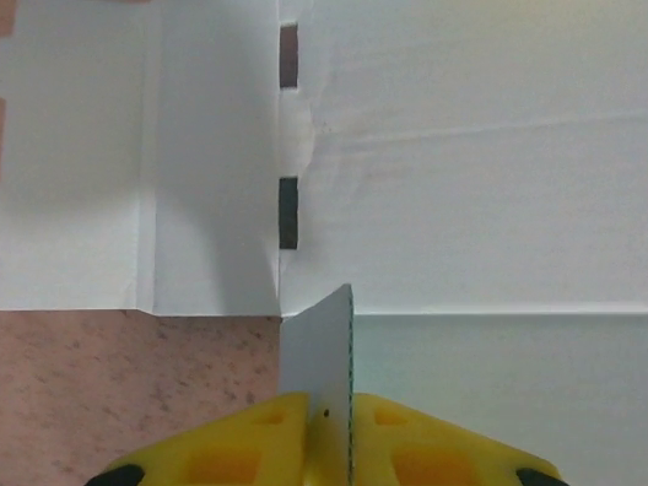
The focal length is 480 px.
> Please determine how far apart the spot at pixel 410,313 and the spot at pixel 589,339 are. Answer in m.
0.05 m.
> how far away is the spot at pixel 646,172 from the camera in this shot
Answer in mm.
129 mm.
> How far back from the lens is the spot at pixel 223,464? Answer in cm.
7 cm.
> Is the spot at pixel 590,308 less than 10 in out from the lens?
Yes.
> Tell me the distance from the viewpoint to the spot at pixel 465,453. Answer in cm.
7 cm.
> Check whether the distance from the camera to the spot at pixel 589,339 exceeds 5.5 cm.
Yes.
